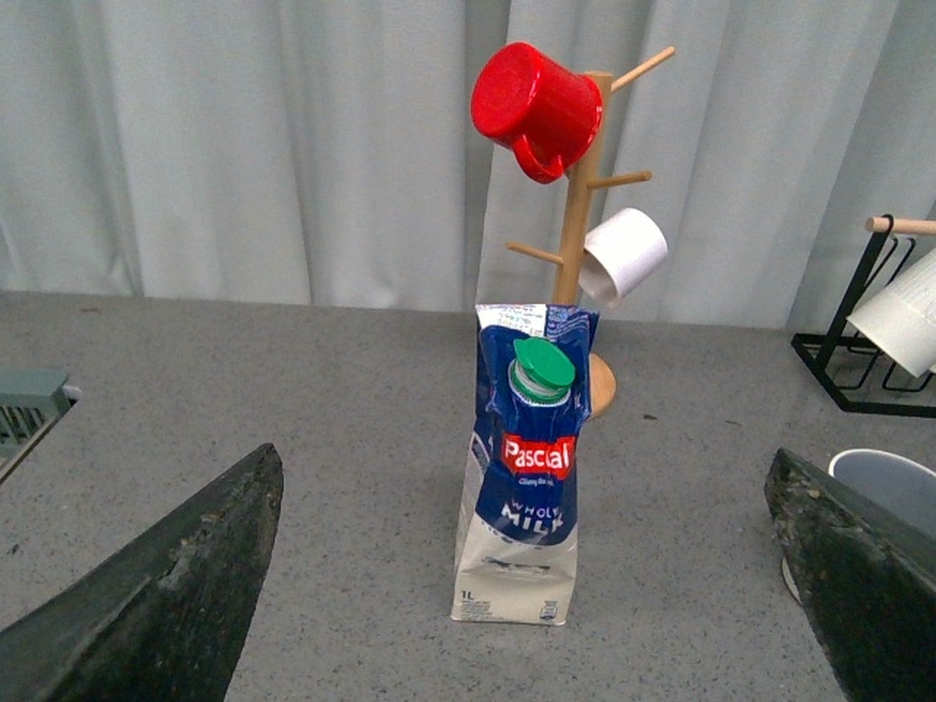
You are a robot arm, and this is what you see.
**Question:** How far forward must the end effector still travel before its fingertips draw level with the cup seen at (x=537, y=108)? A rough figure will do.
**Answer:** 34 cm

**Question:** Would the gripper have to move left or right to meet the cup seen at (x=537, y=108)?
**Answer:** Right

